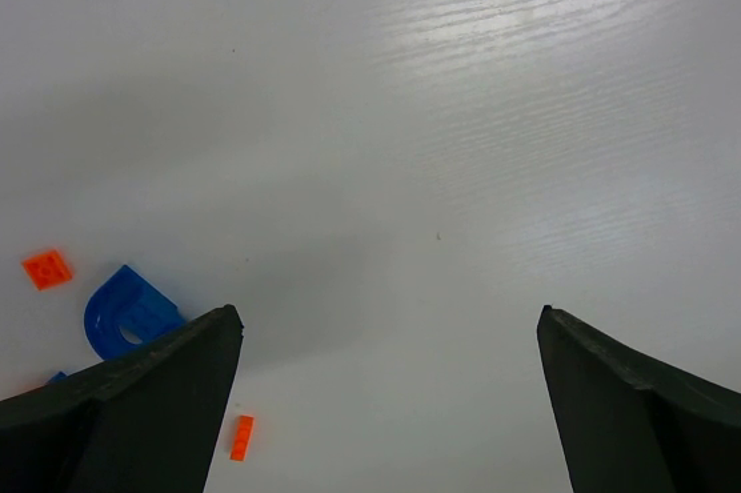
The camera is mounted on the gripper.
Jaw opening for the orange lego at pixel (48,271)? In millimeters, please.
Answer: That'd be about 19 mm.
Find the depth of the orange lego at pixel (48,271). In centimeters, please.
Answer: Somewhere near 25.0 cm.
